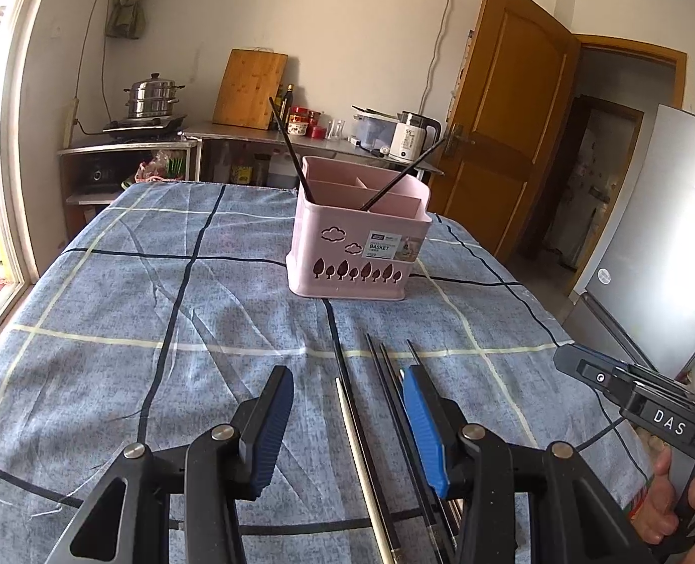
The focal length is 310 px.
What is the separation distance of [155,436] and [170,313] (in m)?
0.14

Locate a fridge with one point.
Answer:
(681, 252)

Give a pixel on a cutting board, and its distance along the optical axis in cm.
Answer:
[249, 87], 130.9 cm

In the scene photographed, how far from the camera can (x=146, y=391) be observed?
0.19m

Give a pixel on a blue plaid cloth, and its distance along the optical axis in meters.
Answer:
[153,318], 0.258 meters

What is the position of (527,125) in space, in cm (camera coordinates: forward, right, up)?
(138.6, 102.5, 91.5)

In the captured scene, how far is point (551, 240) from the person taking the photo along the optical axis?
120.07 inches

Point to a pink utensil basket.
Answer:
(359, 243)

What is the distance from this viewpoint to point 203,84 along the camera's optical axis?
50.25 inches

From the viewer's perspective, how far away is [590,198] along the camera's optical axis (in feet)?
9.39

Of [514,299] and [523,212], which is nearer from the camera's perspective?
[514,299]

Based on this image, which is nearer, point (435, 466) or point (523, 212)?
point (435, 466)

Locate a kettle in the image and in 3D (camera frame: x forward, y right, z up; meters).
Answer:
(411, 143), at (1.274, 0.287, 0.627)

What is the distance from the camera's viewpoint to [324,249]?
1.081 feet

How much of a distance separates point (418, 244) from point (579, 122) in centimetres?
343.0

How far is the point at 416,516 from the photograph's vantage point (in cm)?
16.4

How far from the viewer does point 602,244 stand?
205.5 centimetres

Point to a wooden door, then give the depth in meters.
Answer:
[504,132], 1.397 meters

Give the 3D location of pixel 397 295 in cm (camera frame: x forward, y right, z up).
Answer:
(38.7, 6.3, -1.6)

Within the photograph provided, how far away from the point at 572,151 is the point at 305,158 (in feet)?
11.28

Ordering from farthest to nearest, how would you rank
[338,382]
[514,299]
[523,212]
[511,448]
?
[523,212], [514,299], [338,382], [511,448]

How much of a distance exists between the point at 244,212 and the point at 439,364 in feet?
1.31

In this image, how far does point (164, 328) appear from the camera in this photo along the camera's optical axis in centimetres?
25.2
